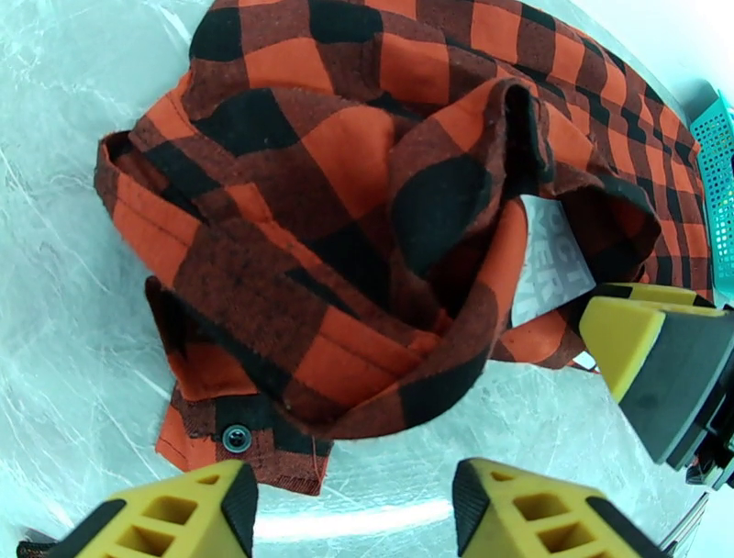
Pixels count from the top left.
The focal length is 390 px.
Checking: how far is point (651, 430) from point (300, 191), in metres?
around 0.158 m
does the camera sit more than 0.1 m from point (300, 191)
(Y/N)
Y
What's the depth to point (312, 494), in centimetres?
around 15.9 cm
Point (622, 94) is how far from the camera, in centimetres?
around 26.4 cm
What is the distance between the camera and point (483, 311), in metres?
around 0.109 m
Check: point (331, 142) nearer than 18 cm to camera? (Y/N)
Y
